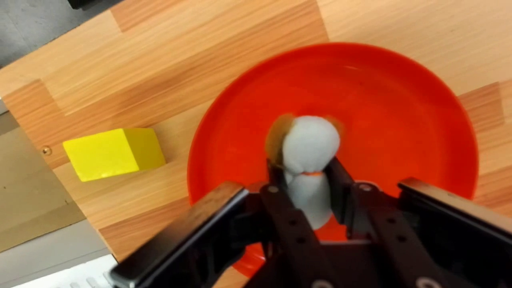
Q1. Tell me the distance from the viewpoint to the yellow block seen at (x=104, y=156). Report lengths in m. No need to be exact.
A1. 0.18

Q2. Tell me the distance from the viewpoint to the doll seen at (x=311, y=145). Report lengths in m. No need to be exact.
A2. 0.16

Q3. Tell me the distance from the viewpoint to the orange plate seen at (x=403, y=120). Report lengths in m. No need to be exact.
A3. 0.19

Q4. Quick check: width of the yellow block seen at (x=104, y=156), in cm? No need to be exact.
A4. 3

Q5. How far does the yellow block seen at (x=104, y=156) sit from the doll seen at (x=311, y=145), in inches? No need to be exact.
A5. 5

